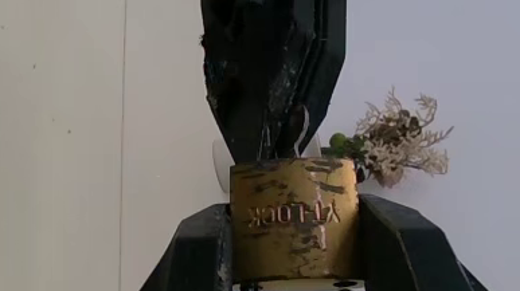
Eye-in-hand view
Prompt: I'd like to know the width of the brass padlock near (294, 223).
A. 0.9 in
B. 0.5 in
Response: A

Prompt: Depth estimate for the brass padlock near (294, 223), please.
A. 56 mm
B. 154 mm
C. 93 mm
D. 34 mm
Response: C

